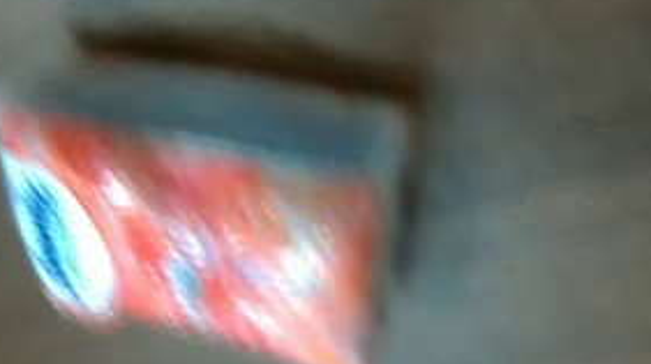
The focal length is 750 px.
- 100 mm wide hole, the crinkled packet located at (204, 178) pass or not
Write 1 for yes and 0 for no.
= 1
- distance from camera to the crinkled packet located at (204, 178) in millimetres? Leave out the unit.
= 123
